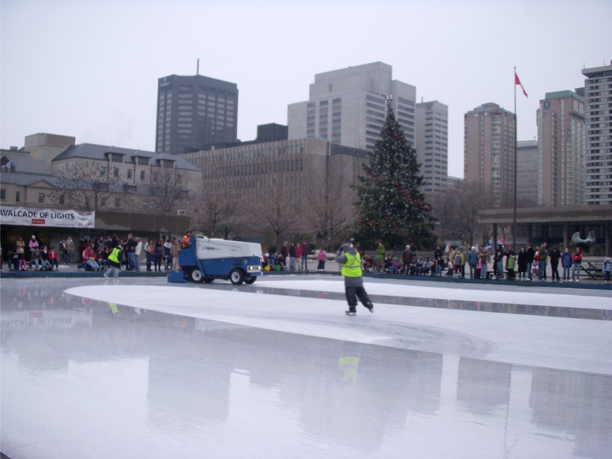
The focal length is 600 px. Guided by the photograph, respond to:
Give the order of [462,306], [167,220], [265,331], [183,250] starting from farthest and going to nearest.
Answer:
[167,220], [183,250], [462,306], [265,331]

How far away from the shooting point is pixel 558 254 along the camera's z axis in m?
26.7

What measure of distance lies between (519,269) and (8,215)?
85.0 ft

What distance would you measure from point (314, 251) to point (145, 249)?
34907mm

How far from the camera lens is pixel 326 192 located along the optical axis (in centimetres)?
6344

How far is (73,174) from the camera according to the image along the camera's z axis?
59.9 metres

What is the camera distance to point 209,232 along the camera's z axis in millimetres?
66755

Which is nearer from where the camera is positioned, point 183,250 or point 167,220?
point 183,250

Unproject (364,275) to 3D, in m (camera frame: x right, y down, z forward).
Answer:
(3.15, 2.47, 32.28)

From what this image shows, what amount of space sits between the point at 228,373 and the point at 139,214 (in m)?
31.0

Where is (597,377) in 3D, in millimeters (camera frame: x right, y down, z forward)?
(3613, 1830, 7424)

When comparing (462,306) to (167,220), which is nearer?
(462,306)

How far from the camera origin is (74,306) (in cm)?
1388

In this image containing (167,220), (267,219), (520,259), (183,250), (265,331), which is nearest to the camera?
(265,331)

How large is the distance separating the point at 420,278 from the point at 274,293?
11824 mm

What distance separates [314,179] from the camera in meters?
75.8

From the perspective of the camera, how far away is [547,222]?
215ft

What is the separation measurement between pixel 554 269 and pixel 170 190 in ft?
157

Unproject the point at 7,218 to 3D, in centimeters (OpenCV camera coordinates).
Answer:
(-1575, -58, 3163)

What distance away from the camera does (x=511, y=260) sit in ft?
89.3

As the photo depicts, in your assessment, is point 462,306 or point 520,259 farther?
point 520,259

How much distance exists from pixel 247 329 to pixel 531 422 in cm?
631

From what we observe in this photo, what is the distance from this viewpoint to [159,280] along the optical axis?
25.0 metres
